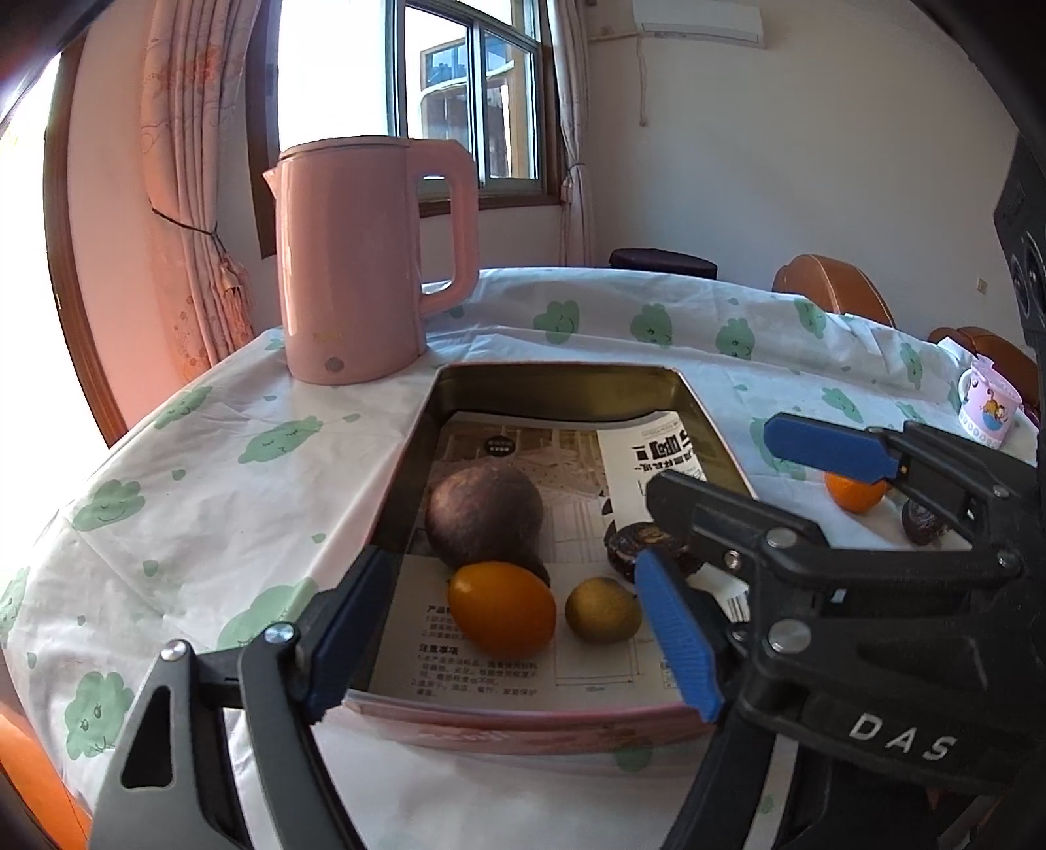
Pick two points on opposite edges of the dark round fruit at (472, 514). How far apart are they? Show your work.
Actual size ≈ 4.5 cm
Edge pixels: (426, 507), (541, 526)
Size in the image = √((541 − 426)² + (526 − 507)²) = 117 px
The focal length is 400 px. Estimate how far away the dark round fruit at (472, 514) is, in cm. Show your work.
Depth = focal length × actual size / size in the image = 400 × 4.5 / 117 = 15.4 cm
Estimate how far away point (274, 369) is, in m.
0.34
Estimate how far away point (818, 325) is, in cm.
35.1
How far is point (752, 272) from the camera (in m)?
1.99
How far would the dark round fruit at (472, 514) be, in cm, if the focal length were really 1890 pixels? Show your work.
Depth = focal length × actual size / size in the image = 1890 × 4.5 / 117 = 72.7 cm
